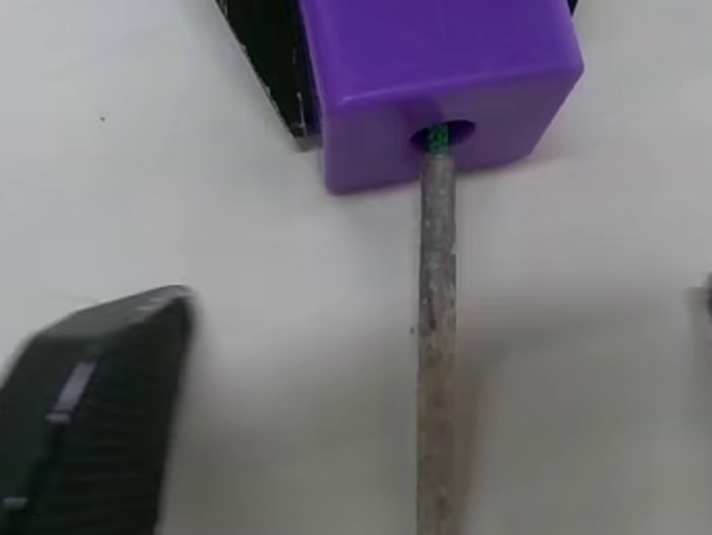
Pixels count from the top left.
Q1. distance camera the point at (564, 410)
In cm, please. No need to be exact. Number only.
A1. 10

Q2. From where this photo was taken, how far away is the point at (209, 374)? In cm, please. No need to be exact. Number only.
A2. 10

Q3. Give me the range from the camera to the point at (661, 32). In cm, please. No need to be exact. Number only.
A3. 11

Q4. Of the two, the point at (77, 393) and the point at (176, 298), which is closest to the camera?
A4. point at (77, 393)

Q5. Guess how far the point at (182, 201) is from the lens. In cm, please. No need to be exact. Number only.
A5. 10

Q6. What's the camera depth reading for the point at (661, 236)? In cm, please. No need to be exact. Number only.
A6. 10

